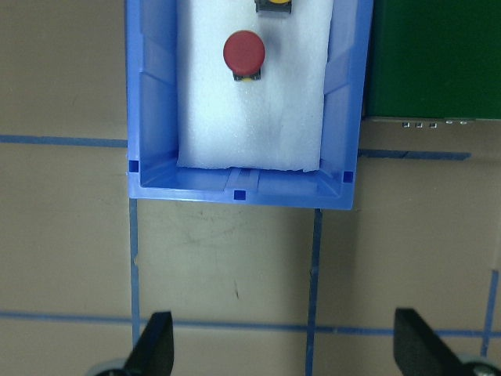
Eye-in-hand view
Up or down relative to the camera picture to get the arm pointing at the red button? up
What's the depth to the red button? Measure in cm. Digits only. 32.8
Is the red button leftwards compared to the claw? Yep.
